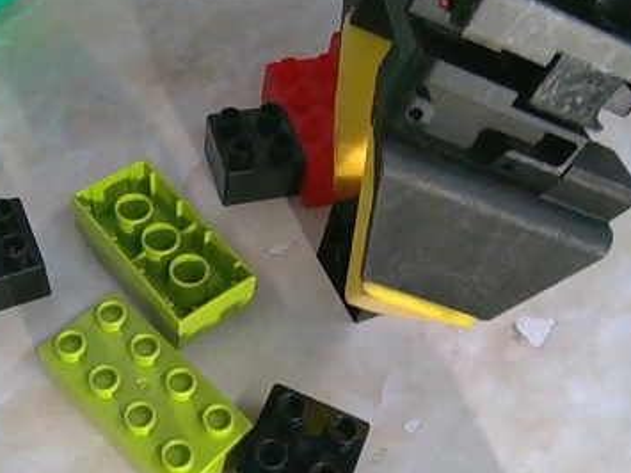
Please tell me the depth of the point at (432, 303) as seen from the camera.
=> It's about 0.183 meters away.
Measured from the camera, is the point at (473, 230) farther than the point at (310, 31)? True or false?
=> False
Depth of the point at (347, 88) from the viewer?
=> It's about 0.236 meters away.
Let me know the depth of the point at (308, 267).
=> 0.264 meters from the camera.
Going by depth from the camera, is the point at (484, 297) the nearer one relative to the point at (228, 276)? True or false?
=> True
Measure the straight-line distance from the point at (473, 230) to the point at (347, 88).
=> About 0.088 meters, straight-line.
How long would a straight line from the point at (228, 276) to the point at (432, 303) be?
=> About 0.078 meters, straight-line.
